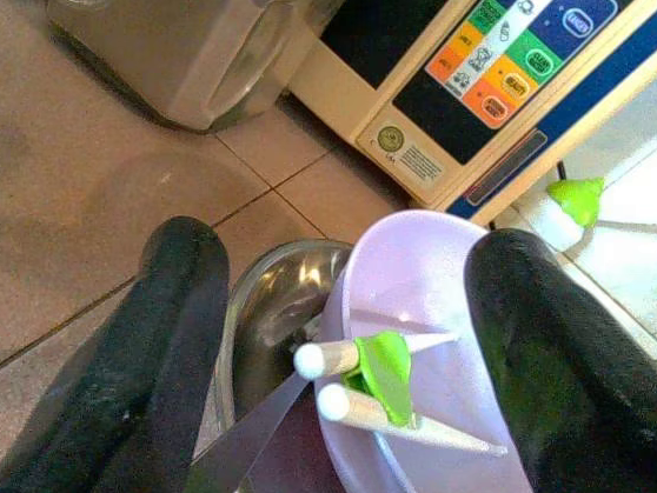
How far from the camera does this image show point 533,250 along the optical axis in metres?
0.09

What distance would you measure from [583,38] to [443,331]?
21.5cm

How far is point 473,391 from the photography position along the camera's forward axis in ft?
0.72

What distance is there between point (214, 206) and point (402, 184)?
173 mm

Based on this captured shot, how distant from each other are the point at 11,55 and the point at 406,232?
0.669 feet

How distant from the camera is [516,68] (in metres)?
0.32

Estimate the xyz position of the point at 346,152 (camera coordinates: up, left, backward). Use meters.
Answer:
(0.079, -0.015, -0.399)

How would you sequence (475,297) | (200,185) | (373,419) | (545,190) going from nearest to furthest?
1. (475,297)
2. (373,419)
3. (200,185)
4. (545,190)

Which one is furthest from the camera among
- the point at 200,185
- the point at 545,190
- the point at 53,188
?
the point at 545,190

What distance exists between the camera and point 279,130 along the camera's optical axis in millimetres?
346

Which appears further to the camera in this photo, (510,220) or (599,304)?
(510,220)

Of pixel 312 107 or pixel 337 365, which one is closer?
pixel 337 365

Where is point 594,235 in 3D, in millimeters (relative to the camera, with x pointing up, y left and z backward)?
(11, -277, -503)

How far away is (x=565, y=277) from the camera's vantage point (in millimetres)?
84

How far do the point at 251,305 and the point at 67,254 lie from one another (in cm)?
6.9

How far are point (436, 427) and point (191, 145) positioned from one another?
0.647 ft

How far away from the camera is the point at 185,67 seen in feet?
0.76

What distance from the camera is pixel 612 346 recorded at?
67 mm

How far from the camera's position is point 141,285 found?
2.90 inches

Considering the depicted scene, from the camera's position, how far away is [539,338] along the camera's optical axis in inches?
2.94

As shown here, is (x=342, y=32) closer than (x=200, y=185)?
No

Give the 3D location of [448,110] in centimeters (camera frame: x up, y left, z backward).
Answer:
(9.6, -8.4, -33.7)

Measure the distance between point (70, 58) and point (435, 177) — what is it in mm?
249
